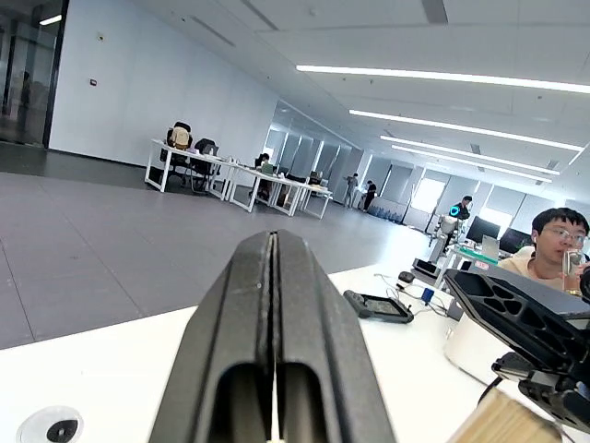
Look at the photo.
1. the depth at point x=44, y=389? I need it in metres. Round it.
Somewhere near 0.33 m.
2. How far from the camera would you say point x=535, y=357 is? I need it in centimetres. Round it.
About 17 cm.
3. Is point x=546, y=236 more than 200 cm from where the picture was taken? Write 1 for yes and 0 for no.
0
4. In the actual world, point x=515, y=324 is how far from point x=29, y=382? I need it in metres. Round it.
Roughly 0.49 m in a straight line.
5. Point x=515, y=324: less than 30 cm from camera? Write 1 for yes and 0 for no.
1
